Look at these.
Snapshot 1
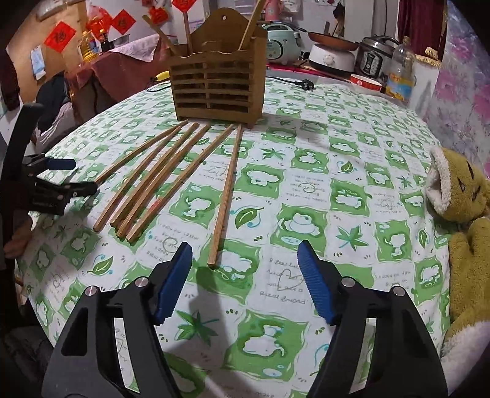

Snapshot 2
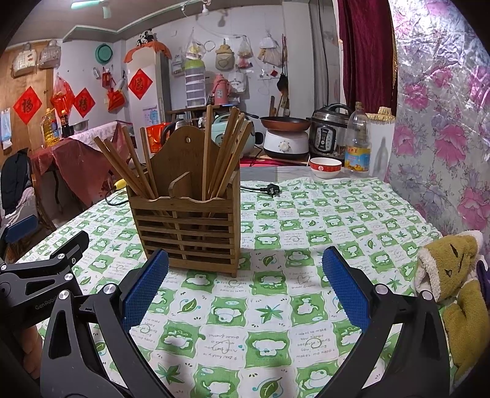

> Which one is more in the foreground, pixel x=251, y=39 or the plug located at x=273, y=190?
the plug located at x=273, y=190
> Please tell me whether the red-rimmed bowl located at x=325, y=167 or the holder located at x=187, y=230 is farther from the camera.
the red-rimmed bowl
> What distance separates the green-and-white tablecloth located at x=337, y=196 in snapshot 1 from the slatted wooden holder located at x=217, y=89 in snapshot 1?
about 8.4 in
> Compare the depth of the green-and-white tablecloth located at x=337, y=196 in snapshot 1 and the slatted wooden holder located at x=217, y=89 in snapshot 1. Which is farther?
the slatted wooden holder
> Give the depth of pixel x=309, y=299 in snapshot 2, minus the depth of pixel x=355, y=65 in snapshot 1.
-16.3 in
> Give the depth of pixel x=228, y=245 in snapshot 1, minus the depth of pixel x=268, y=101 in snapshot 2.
-80.1 in
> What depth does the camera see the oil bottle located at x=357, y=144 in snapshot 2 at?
about 23.5 in
